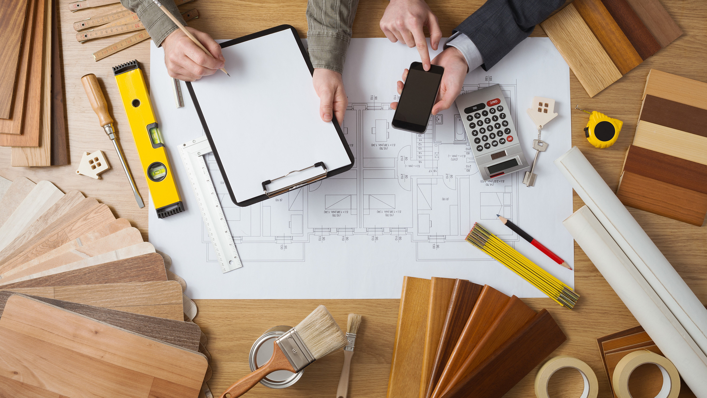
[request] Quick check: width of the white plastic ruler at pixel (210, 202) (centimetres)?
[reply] 3.9
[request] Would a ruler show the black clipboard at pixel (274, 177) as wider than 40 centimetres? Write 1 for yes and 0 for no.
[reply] 0
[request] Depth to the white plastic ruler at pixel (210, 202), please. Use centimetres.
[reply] 82.1
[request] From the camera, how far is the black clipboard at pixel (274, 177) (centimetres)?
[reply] 74.4
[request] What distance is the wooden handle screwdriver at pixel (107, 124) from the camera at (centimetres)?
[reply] 81.6
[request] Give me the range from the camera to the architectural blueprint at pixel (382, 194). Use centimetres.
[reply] 82.8
